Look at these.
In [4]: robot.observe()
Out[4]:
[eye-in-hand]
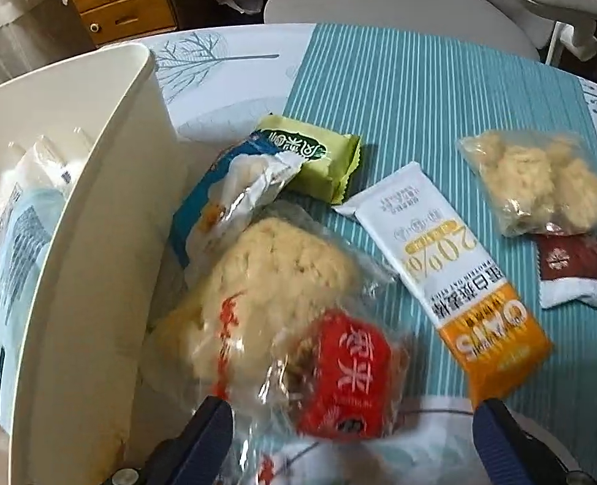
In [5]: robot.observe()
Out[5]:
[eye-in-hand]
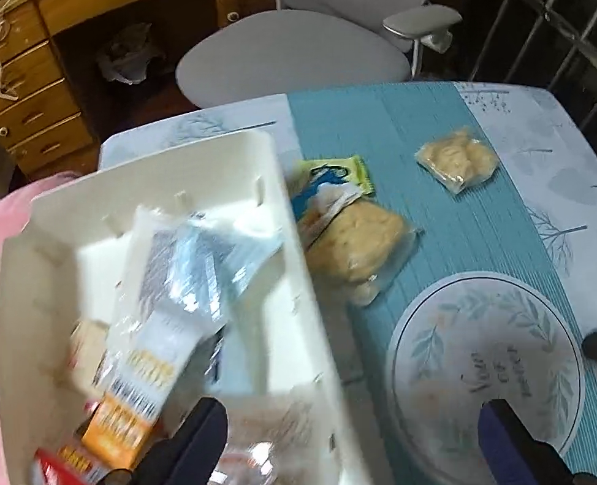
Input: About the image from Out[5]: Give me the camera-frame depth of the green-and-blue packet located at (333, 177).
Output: Roughly 336 millimetres
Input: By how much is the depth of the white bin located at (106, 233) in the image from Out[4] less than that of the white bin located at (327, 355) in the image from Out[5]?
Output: 67 millimetres
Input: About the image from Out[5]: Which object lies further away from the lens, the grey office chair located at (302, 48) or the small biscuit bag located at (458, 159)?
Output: The grey office chair
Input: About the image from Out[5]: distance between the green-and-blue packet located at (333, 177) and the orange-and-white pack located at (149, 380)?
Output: Roughly 225 millimetres
